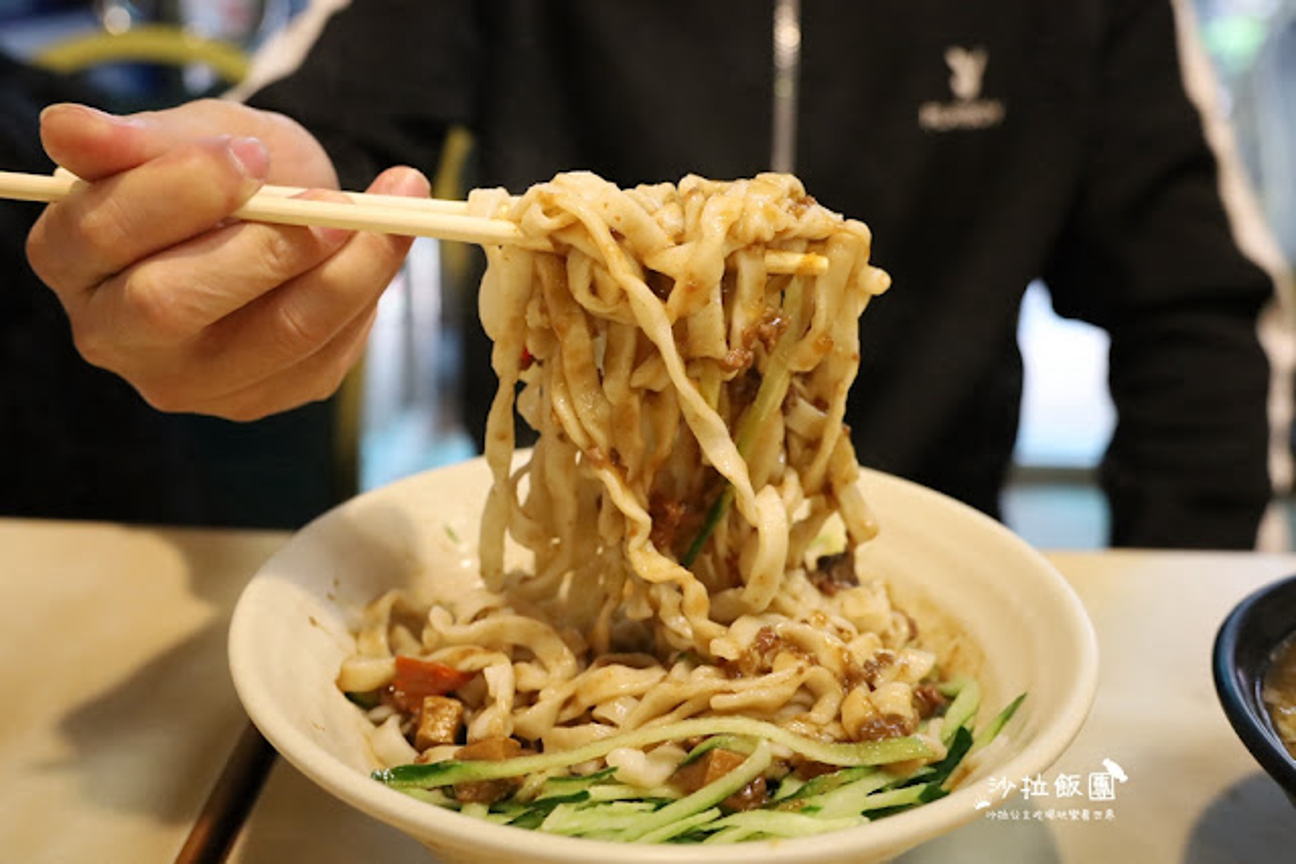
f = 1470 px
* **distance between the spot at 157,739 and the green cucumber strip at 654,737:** 118 mm
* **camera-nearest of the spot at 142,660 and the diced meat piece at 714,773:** The diced meat piece at 714,773
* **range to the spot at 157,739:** 338 mm
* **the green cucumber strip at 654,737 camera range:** 309 mm
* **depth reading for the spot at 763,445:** 337 mm
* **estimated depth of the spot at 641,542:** 324 mm
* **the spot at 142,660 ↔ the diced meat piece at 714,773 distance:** 158 mm
